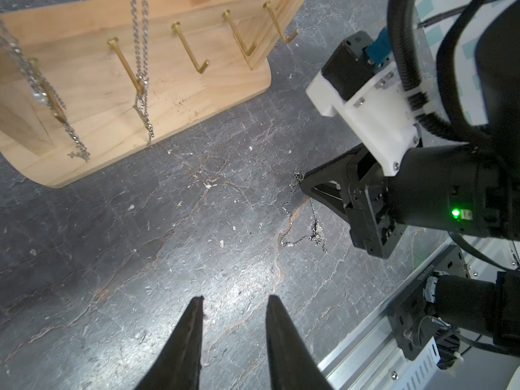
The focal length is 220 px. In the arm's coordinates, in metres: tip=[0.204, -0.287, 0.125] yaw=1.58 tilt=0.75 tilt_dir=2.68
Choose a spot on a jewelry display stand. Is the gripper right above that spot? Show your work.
Jewelry display stand: at (223, 19)
Where the gripper would land: (184, 271)
Offset right in the image ≈ 0.007 m
Offset up in the image ≈ 0.175 m
Image right, in the arm's axes = (cos(yaw), sin(yaw)) = (cos(1.58), sin(1.58)) = (-0.009, 1.000)
Image up, in the arm's axes = (-sin(yaw), cos(yaw)) = (-1.000, -0.009)
Move = offset right × image right + offset up × image up = 0.007 × (-0.009, 1.000) + 0.175 × (-1.000, -0.009) = (-0.175, 0.005) m
New position = tip + move = (0.204, -0.287) + (-0.175, 0.005) = (0.029, -0.282) m
Length of the move = √((-0.175)² + 0.005²) = 0.175 m
Lined up (within 0.02 m)? 0.175 ≥ 0.02, so no
